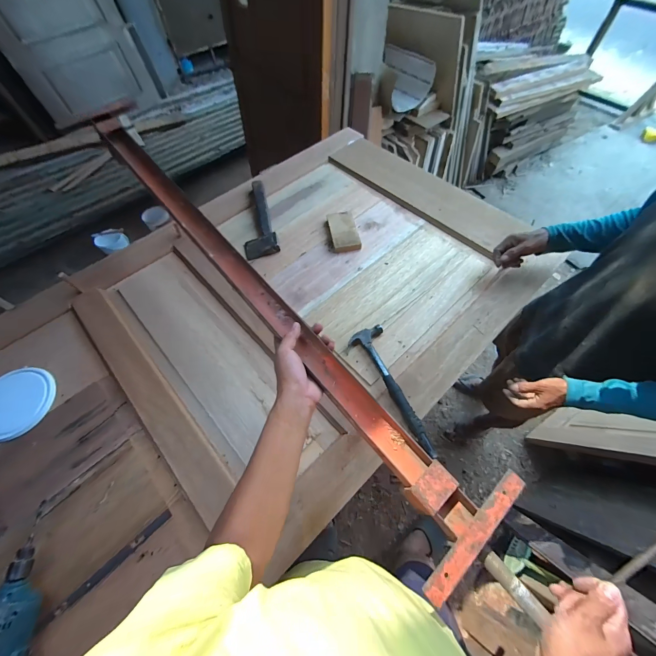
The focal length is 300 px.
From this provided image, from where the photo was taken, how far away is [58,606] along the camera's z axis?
0.543m

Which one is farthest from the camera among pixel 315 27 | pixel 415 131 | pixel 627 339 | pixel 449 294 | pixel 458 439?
pixel 415 131

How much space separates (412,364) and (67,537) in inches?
32.11

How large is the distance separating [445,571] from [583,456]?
1.290m

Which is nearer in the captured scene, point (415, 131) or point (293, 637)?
point (293, 637)

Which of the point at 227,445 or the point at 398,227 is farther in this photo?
the point at 398,227

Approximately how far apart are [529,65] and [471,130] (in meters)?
0.549

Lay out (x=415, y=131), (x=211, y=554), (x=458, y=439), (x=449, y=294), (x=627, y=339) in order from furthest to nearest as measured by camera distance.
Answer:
(x=415, y=131), (x=458, y=439), (x=449, y=294), (x=627, y=339), (x=211, y=554)

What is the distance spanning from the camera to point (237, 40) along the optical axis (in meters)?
1.587

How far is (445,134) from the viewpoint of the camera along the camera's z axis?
1859mm

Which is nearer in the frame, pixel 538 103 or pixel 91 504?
pixel 91 504

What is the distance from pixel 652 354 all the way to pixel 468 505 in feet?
1.650

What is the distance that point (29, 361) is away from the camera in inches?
30.91

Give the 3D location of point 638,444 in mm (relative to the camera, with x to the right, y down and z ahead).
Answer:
(1158, 433, 1103)

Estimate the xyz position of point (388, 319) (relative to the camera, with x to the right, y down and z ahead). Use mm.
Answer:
(163, -22, 805)

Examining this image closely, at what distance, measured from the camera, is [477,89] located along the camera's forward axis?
176.8cm

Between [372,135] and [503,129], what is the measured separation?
1.142 m

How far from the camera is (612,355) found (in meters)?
0.633

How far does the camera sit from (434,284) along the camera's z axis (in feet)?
2.819

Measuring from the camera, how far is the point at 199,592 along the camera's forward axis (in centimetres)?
27.6

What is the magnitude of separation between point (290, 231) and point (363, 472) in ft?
2.445

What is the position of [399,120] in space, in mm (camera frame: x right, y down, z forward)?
(426, -1232, 1757)

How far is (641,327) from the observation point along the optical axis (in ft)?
1.875
